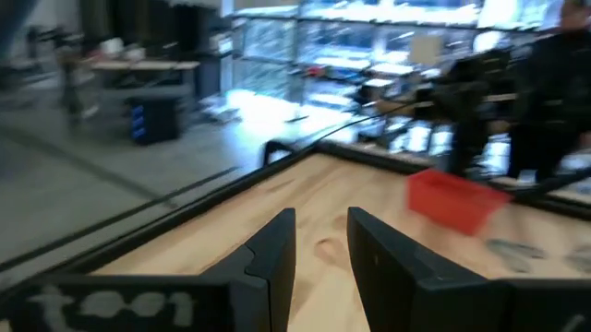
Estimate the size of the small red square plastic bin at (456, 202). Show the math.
Actual span ~ 13.8 cm
Edges: (407, 187), (488, 214)
Span in pixels = sqrt((488 - 407)**2 + (214 - 187)**2) = 85 px
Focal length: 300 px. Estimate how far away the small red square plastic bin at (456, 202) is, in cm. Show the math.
Depth = focal length * actual span / span in pixels = 300 * 13.8 / 85 = 48.7 cm
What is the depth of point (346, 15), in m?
3.64
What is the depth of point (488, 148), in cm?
63.9
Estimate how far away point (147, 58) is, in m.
3.50
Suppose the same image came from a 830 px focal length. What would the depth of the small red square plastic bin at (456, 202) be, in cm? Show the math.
Depth = focal length * actual span / span in pixels = 830 * 13.8 / 85 = 134.8 cm
